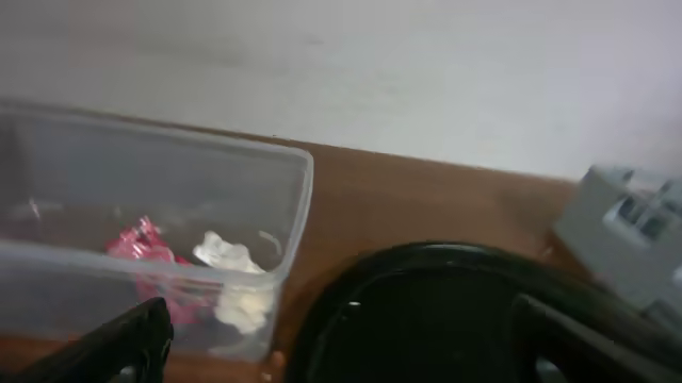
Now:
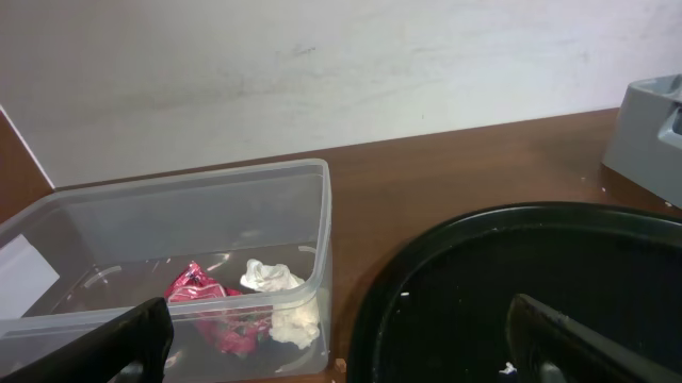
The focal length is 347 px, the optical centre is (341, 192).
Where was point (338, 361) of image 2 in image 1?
[276, 354]
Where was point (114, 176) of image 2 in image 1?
[74, 106]
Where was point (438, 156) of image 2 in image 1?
[411, 181]
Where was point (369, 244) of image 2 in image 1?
[329, 247]
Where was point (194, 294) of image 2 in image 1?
[139, 252]
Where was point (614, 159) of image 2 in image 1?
[563, 227]
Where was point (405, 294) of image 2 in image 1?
[355, 303]
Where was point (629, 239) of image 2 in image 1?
[561, 302]
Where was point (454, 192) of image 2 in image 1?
[419, 218]
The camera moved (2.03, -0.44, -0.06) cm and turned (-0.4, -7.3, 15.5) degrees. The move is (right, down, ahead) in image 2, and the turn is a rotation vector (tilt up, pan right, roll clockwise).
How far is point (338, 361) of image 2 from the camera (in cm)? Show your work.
Same point in image 1: (276, 354)
Lens distortion: small
Without the rotation = (276, 354) rotated by (0.4, 7.3, -15.5) degrees = (365, 355)
Parallax in x = 365 - 338 = 27 px
Pixels from centre = 365 - 341 = 24 px
Depth = (focal length * move right - pixels from centre * move ahead) / parallax = (347 * 2.03 - 24 * (-0.06)) / 27 = (704.41 - (-1.44)) / 27 = 705.85 / 27 = 26.1 cm
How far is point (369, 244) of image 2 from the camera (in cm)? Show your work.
Same point in image 1: (329, 247)
Lens distortion: small
Without the rotation = (329, 247) rotated by (0.4, 7.3, -15.5) degrees = (388, 240)
Parallax in x = 388 - 369 = 19 px
Pixels from centre = 388 - 341 = 47 px
Depth = (focal length * move right - pixels from centre * move ahead) / parallax = (347 * 2.03 - 47 * (-0.06)) / 19 = (704.41 - (-2.82)) / 19 = 707.23 / 19 = 37.2 cm
